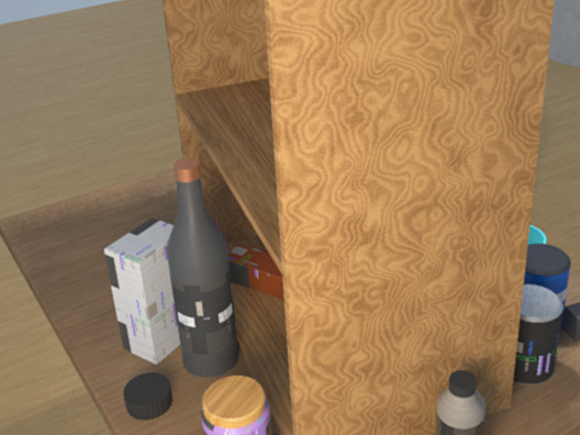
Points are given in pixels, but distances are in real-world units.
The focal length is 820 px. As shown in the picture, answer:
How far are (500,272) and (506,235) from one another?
0.159 feet

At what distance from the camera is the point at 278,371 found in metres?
1.082

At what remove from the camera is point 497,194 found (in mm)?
843

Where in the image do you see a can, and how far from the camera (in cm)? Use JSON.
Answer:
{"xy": [537, 335], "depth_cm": 100.4}

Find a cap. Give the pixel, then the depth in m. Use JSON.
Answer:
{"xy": [147, 396], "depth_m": 1.040}

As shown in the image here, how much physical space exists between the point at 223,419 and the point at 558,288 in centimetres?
49.2

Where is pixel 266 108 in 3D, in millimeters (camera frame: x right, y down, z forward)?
(-33, -152, 1130)

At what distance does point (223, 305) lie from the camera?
105.2 cm

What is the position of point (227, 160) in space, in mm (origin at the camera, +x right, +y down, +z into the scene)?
(-76, -69, 1001)

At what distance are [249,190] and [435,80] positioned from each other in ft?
0.913

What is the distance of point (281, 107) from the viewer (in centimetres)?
70.7

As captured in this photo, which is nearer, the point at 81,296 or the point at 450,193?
the point at 450,193

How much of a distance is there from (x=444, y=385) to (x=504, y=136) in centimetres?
31.6

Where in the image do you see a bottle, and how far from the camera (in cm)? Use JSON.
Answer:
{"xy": [459, 423], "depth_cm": 90.2}

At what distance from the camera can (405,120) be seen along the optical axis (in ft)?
2.487

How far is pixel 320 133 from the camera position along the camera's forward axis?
2.405 ft

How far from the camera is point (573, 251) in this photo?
272.9 centimetres

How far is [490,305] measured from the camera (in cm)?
92.1
